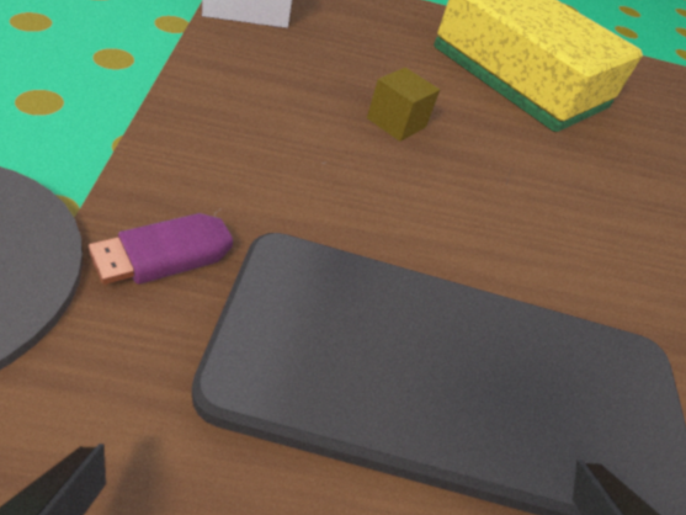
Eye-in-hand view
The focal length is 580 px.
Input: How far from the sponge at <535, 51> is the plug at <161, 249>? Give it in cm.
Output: Approximately 20.3 cm.
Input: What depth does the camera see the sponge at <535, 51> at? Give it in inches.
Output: 10.9 in, roughly.
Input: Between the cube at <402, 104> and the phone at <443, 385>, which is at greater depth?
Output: The more distant is the cube.
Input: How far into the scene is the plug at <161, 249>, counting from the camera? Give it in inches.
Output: That's 6.9 in.
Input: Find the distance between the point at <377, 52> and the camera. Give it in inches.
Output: Estimated at 12.0 in.
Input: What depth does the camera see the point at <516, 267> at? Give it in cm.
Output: I'd estimate 21.5 cm.
